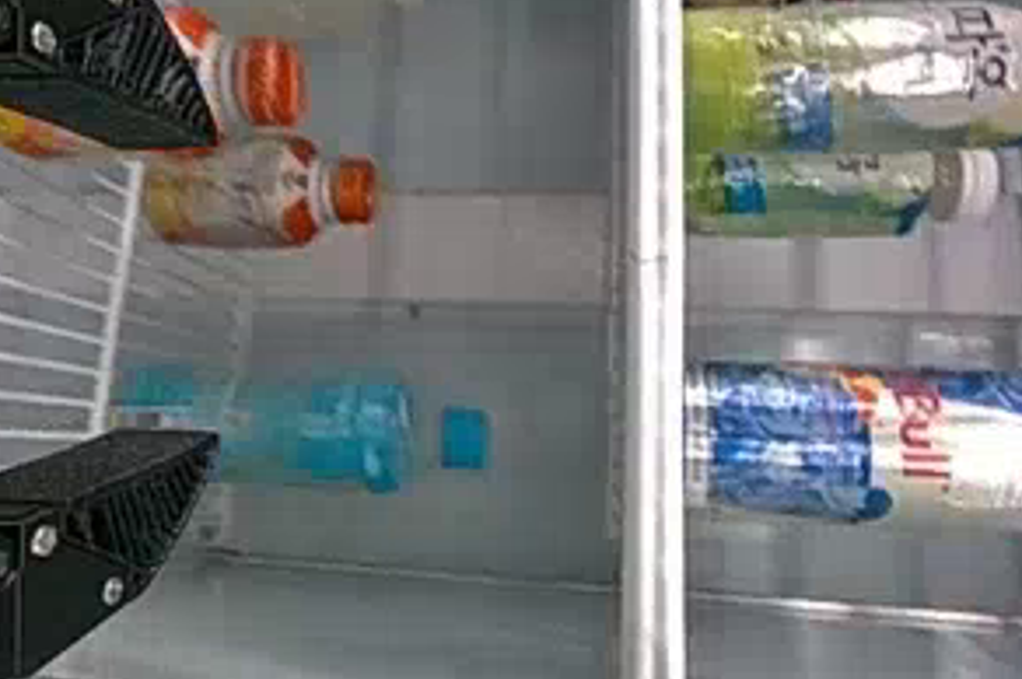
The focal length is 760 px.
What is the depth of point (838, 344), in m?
0.53
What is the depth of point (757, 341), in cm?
53.7
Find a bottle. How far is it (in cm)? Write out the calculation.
Position in the image: (250, 197)
Endpoints: (145, 192), (376, 192)
Apparent size = 376 - 145 = 231 px
Real size ~ 13.2 cm
Depth = focal length * real size / apparent size = 760 * 13.2 / 231 = 43.4 cm
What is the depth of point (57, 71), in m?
0.13
